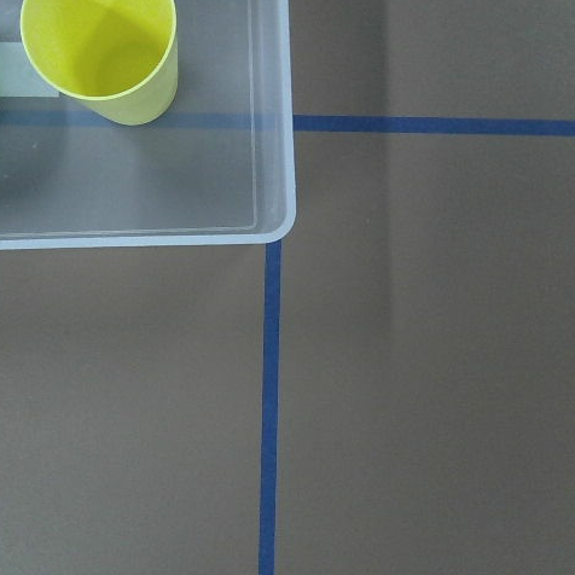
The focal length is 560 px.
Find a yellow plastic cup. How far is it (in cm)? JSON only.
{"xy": [103, 48], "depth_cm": 34.6}
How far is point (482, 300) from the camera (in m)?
0.354
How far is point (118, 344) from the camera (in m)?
0.357
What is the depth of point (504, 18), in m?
0.352
